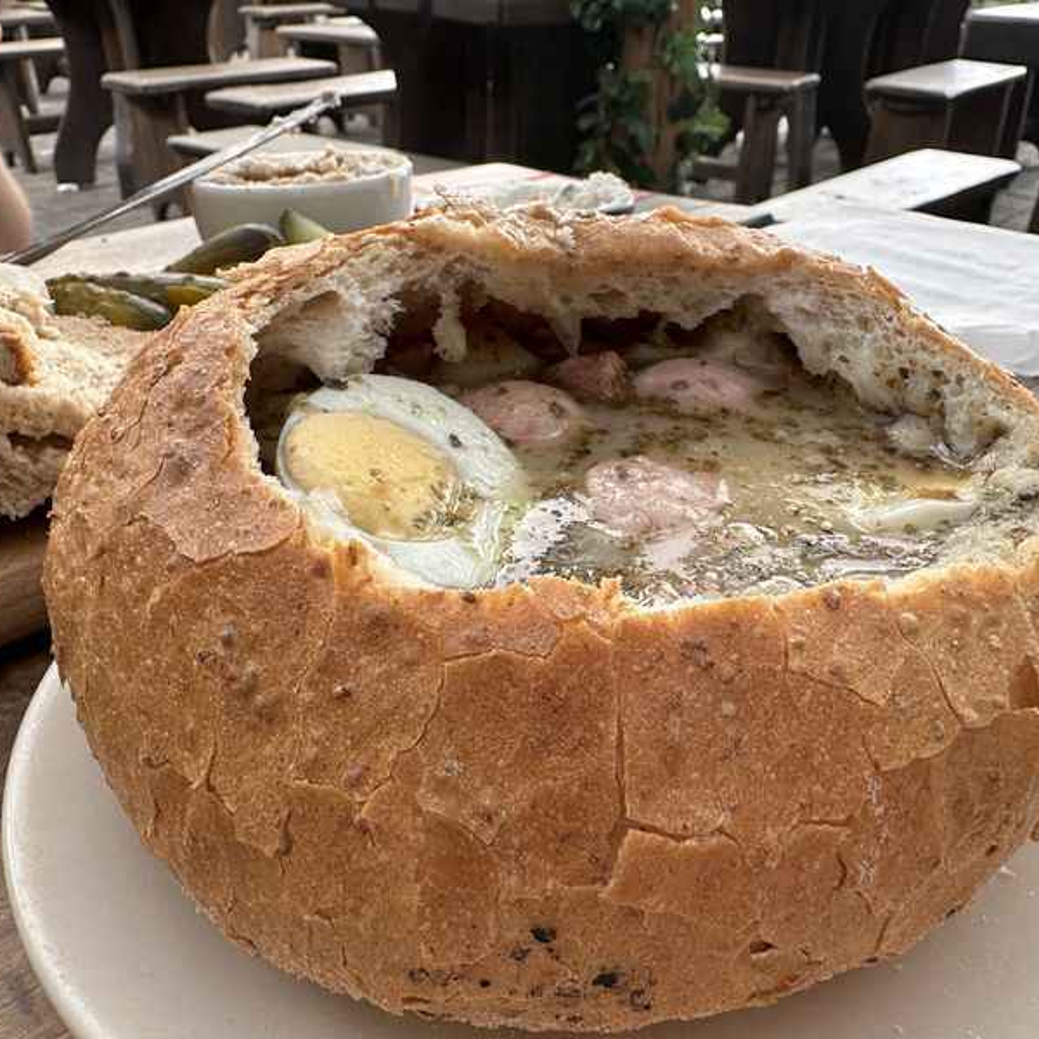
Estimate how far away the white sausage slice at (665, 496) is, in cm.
21.9
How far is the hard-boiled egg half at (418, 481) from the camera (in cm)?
20.5
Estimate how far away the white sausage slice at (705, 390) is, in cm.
25.3
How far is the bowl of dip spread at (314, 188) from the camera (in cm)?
47.3
